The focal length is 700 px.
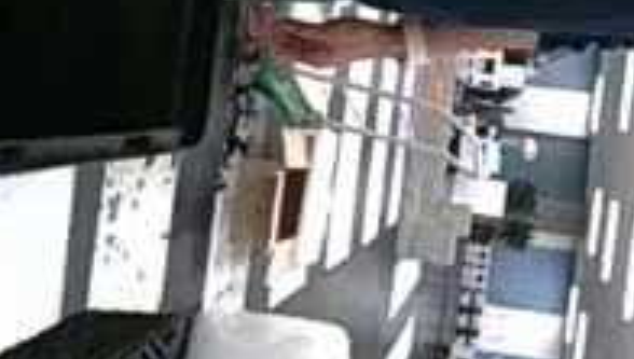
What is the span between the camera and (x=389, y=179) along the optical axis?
19.859 ft

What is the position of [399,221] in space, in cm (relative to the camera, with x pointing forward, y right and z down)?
(687.8, 82.2, 40.4)

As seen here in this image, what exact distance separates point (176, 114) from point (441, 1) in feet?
0.909

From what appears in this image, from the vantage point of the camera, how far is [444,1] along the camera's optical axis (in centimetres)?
58.4

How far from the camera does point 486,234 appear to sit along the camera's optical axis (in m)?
11.182

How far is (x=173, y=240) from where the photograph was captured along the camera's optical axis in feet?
7.930

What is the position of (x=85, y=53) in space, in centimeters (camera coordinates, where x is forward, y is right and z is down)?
(42.8, -13.1, -7.4)

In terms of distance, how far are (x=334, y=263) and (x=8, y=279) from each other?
160.51 inches

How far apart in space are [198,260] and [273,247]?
298 millimetres

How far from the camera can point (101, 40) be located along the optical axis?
426mm

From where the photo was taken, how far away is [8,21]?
437mm

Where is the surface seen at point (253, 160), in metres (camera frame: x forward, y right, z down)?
(2.850, -0.233, -0.082)

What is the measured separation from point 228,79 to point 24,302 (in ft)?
7.027

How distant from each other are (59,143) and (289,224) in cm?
269.8

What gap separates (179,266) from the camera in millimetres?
2501

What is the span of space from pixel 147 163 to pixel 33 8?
1.781 metres

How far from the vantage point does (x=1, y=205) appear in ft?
1.644

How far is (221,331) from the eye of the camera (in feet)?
8.623
